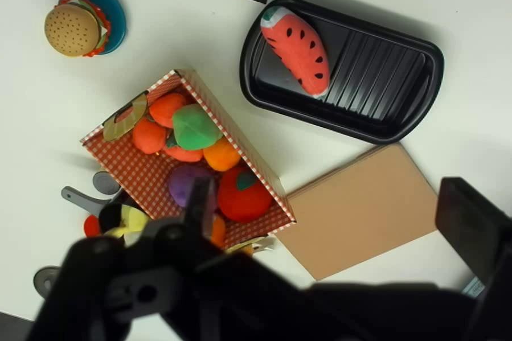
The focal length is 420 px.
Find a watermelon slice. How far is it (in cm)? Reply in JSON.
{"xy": [290, 35], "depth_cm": 49.3}
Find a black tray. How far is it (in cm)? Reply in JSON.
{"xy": [386, 65], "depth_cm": 55.1}
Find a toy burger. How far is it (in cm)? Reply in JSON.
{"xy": [85, 25], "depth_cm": 52.8}
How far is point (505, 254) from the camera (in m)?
0.099
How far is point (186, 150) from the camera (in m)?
0.597
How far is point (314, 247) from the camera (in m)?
0.708
